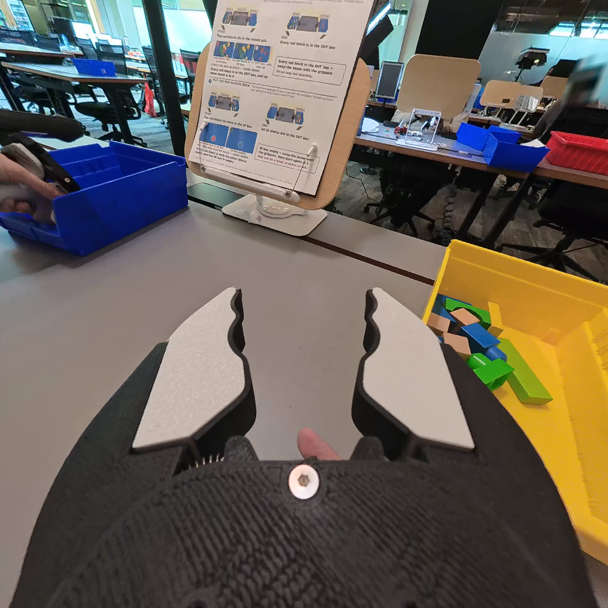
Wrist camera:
Operator: Camera distance of the stand at (274, 99)? A rough figure will do.
Robot: The camera is 45cm from the stand at (274, 99).
Operator: Let me know the depth of the blue box at (125, 198). A rough figure will do.
Robot: The depth is 45cm.
Operator: In this picture, how far from the camera is the spot at pixel (240, 328)? A rough figure will do.
Robot: 10cm, roughly.
Operator: Which of the spot at pixel (50, 105) or the grey table at (165, 313) is the shorter distance from the camera?
Robot: Closer: the grey table at (165, 313)
Operator: Of the two, the yellow box at (526, 287) and the spot at pixel (405, 153), which is closest to the camera?
Robot: Looks like the yellow box at (526, 287).
